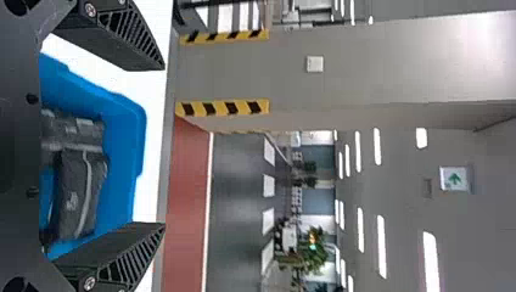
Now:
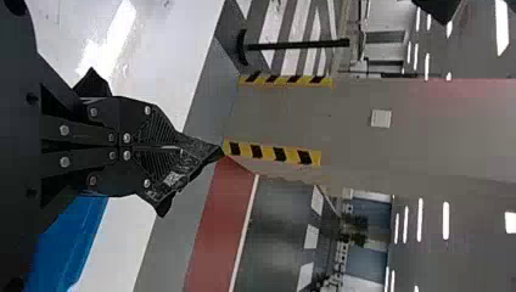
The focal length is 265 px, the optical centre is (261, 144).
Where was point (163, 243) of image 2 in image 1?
hidden
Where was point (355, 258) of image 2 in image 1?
[309, 198]
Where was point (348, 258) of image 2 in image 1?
[303, 200]
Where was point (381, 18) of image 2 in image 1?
out of view
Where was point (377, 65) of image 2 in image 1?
[308, 13]
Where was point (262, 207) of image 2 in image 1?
[220, 163]
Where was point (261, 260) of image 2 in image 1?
[227, 212]
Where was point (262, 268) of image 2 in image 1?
[229, 218]
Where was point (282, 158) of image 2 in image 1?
[234, 111]
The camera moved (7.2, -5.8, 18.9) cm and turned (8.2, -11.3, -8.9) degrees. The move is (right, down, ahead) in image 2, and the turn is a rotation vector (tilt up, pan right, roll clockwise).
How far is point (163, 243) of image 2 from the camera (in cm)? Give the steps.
Same point in image 1: hidden, so can't triangulate
Depth ≈ 155.7 cm
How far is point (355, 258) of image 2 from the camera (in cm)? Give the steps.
Same point in image 1: (309, 198)
Lens distortion: small
Corrected for the turn = (309, 198) rotated by (-8.2, 11.3, 8.9) degrees = (356, 255)
Parallax in y = 255 - 258 = -3 px, too small to triangulate
Depth ≈ 939.6 cm
